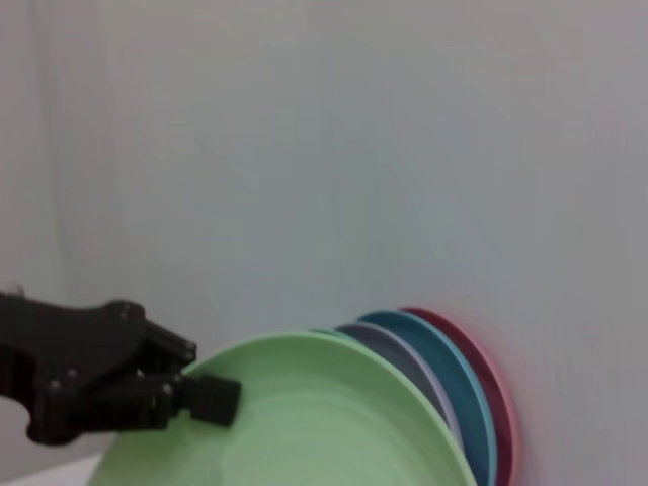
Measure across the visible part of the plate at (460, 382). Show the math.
Physical span ~ 13.4 cm
Edge pixels: (392, 311), (497, 456)
Apparent span = sqrt((497 - 392)**2 + (456 - 311)**2) = 179 px
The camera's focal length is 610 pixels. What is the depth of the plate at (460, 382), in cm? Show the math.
Distance = focal length * physical span / apparent span = 610 * 13.4 / 179 = 45.7 cm
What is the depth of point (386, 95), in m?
0.536
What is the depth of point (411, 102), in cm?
51.9
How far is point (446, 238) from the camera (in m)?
0.510
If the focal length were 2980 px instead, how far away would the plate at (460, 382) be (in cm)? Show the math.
Distance = focal length * physical span / apparent span = 2980 * 13.4 / 179 = 223.1 cm
